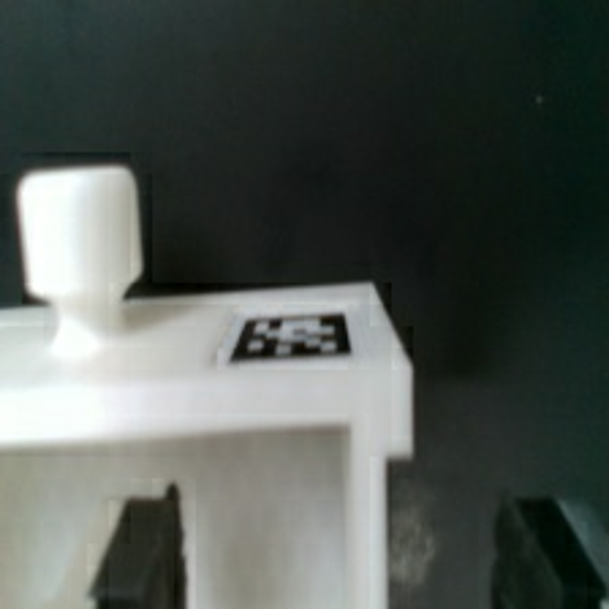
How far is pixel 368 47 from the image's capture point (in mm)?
97

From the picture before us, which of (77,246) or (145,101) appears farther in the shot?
(145,101)

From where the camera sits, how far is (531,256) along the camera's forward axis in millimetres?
104

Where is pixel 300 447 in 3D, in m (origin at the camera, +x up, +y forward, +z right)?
(-0.021, 0.110, -0.002)

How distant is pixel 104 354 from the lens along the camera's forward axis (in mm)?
76

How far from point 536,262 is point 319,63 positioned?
0.059 m

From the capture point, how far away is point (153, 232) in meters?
0.105

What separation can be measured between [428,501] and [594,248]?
5.3 cm

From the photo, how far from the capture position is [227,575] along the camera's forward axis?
0.115m

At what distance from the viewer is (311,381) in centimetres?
6.5

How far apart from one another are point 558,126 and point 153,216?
0.314ft

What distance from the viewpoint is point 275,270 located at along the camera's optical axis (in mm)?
105

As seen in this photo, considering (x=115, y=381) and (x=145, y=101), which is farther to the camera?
(x=145, y=101)

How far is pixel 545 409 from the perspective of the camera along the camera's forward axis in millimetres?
109

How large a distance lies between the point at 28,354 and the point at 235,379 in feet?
0.141

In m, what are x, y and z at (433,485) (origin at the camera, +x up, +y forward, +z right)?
(-0.027, 0.113, 0.033)

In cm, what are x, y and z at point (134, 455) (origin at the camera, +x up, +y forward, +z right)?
(-2.2, 11.0, -4.5)

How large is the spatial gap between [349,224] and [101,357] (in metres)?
0.056

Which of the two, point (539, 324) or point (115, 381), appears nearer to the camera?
point (115, 381)

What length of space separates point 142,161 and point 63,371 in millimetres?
40

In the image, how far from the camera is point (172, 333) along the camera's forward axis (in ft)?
0.273
